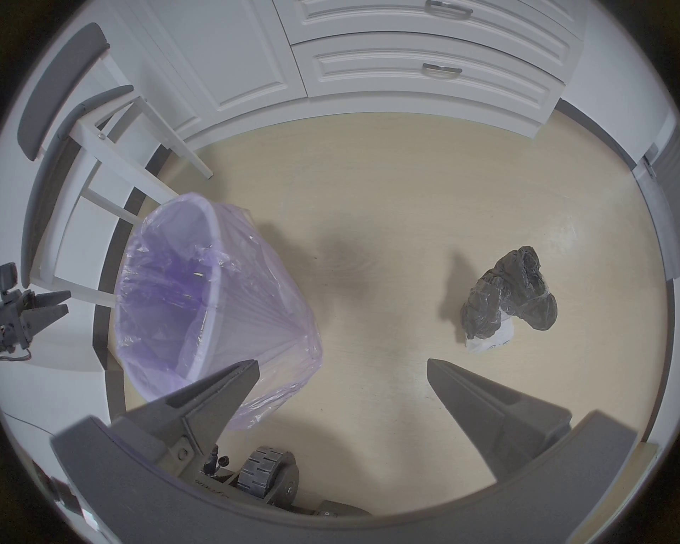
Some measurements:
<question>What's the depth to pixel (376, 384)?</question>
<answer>About 11.5 in</answer>
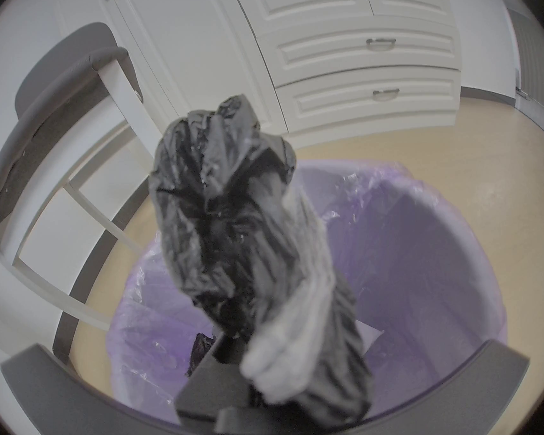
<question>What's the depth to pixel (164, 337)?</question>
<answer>About 3.8 in</answer>
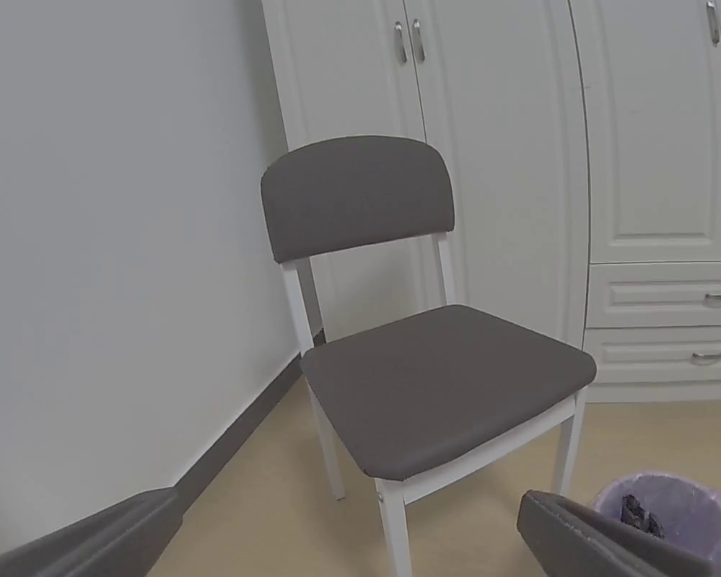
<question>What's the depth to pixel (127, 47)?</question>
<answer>About 28.2 in</answer>
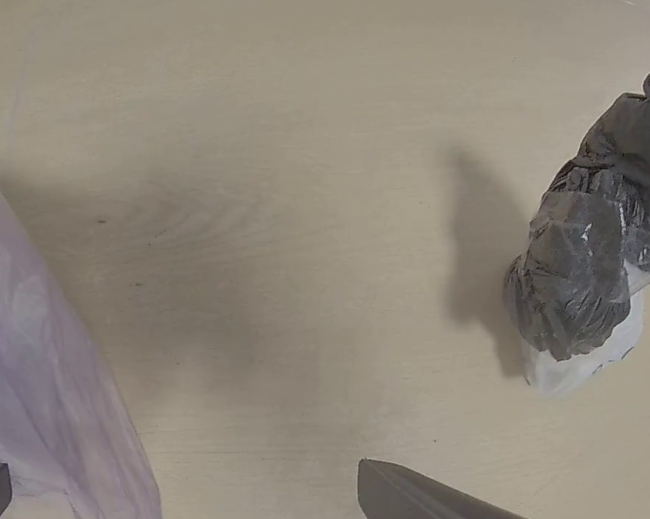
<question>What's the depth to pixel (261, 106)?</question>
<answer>About 11.8 in</answer>
